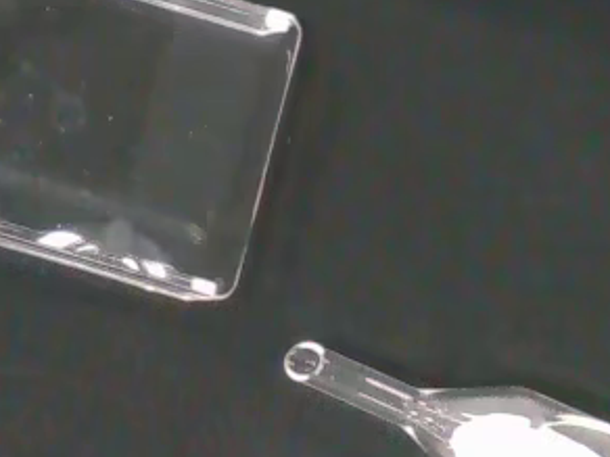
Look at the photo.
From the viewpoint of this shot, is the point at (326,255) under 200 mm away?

No

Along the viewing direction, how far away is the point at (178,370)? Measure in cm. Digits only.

35.7

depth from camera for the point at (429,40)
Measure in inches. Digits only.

16.1

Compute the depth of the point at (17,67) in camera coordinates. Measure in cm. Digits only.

37.6

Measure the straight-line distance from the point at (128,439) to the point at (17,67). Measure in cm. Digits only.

11.6

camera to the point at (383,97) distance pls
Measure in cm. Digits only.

39.8

